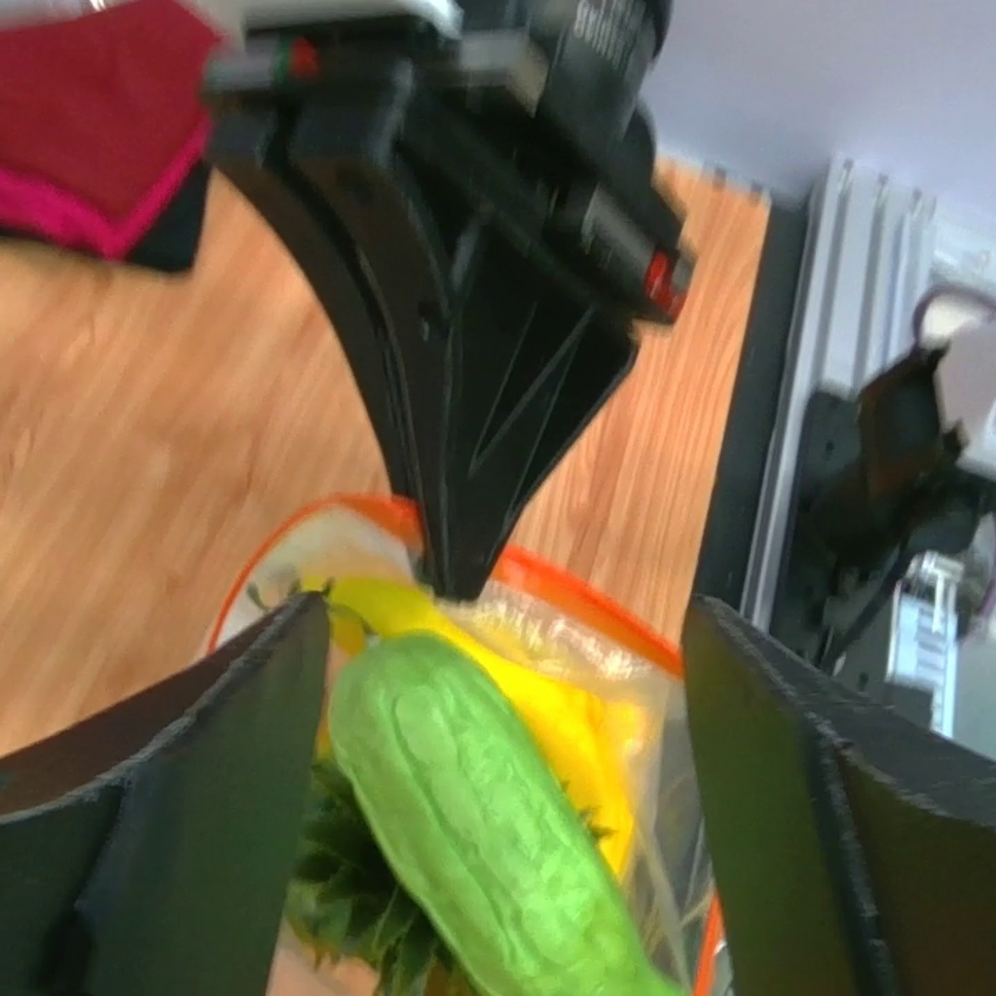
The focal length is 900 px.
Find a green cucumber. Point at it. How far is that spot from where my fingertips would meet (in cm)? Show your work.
Where the fingertips would meet: at (506, 621), depth: about 14.9 cm
Green cucumber: at (482, 834), depth: about 20.8 cm
Ahead = object depth - fingertip depth = 20.8 - 14.9 = 5.9 cm
Right of the fingertips: about -0.6 cm
Down from the fingertips: about 5.7 cm
Total distance = sqrt(ahead^2 + right^2 + down^2) = sqrt(5.9^2 + (-0.6)^2 + 5.7^2) = 8.2 cm
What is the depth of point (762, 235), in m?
0.64
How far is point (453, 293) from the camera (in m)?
0.18
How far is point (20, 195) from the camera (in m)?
0.46
